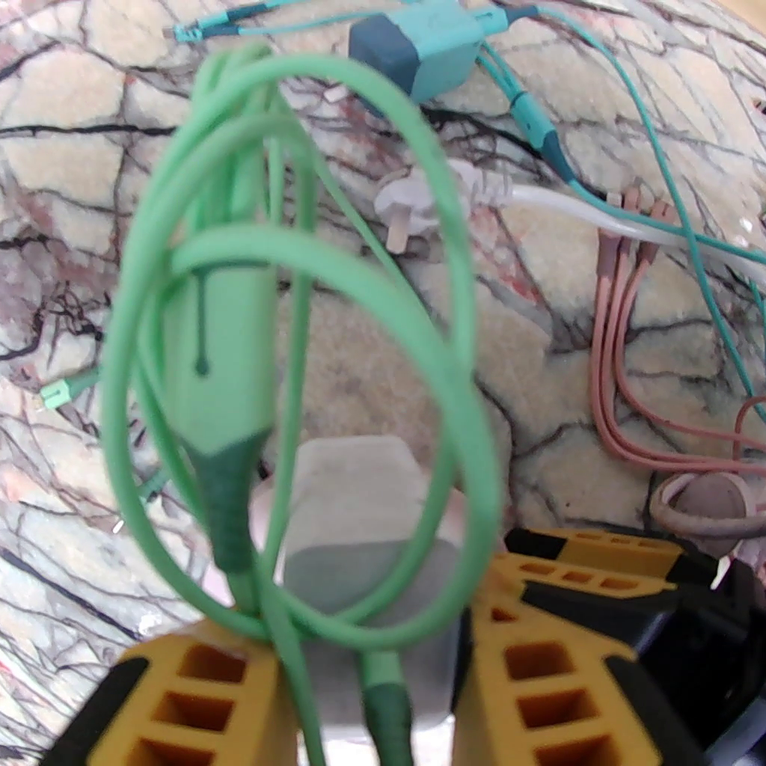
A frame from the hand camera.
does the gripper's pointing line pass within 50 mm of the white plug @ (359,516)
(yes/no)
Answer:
yes
